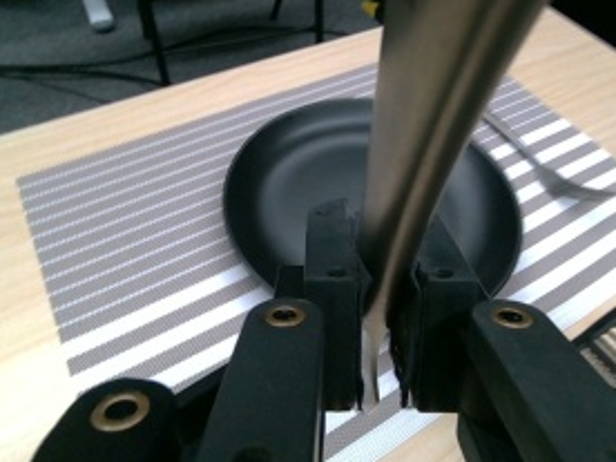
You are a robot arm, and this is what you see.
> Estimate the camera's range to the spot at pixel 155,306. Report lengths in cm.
roughly 31.5cm
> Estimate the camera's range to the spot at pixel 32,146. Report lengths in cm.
roughly 39.5cm
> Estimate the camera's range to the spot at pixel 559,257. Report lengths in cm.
roughly 34.8cm
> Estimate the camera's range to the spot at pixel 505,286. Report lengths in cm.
roughly 33.2cm
